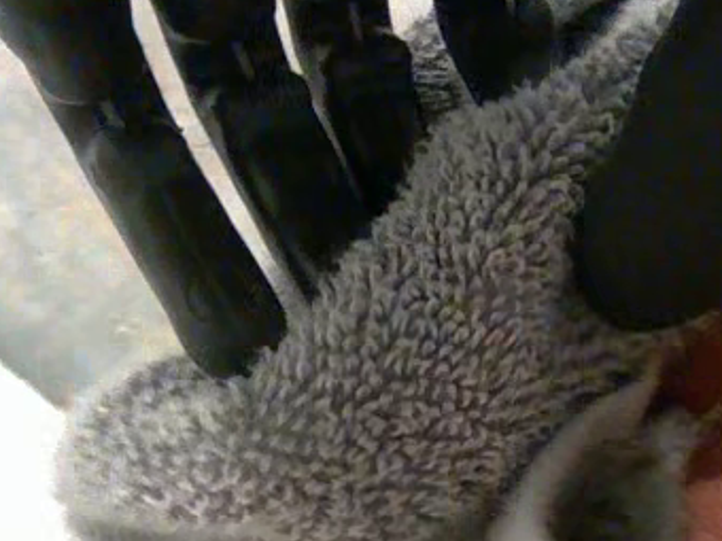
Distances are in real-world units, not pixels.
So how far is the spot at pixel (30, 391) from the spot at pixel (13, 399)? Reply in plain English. Around 17 millimetres, point to point.
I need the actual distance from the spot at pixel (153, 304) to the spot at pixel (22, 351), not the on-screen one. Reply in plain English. ~75 millimetres
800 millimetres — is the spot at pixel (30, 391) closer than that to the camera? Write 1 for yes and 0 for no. 1
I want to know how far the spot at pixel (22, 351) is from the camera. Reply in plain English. The spot at pixel (22, 351) sits about 476 millimetres away.
